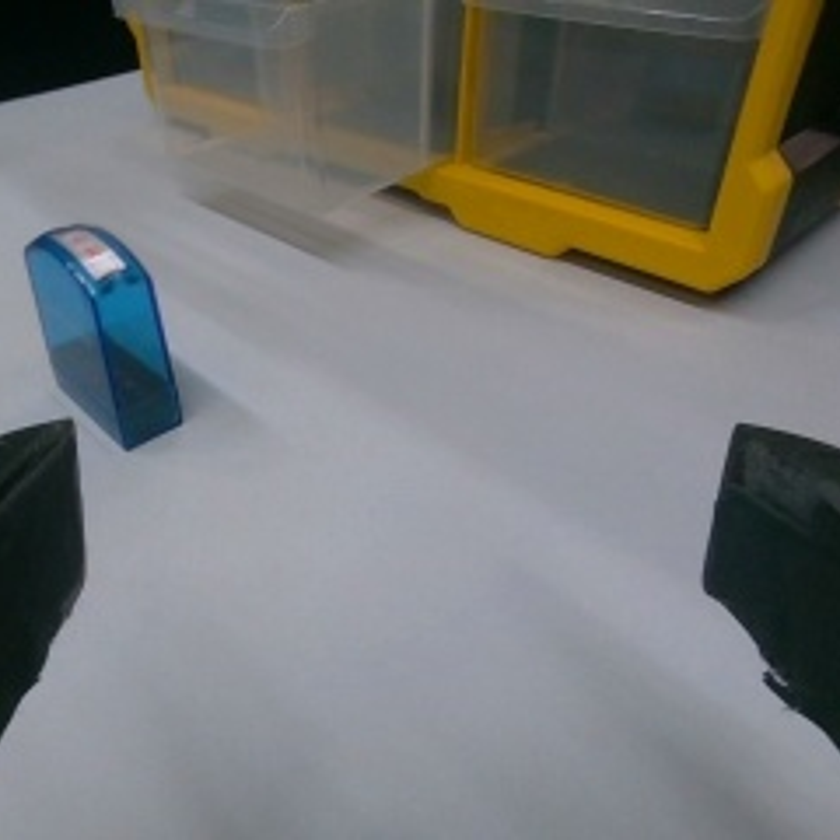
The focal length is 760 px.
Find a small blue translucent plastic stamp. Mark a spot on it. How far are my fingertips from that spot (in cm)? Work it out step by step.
Where the fingertips would meet: at (377, 463), depth ≈ 11.2 cm
Small blue translucent plastic stamp: at (89, 278), depth ≈ 20.9 cm
Ahead = object depth - fingertip depth = 20.9 - 11.2 = 9.7 cm
Right of the fingertips ≈ -7.1 cm
Down from the fingertips ≈ -4.5 cm
Total distance = √(ahead² + right² + down²) = √(9.7² + (-7.1)² + (-4.5)²) = 12.8 cm
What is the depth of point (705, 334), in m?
0.271
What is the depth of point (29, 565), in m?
0.081
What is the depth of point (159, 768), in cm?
15.5
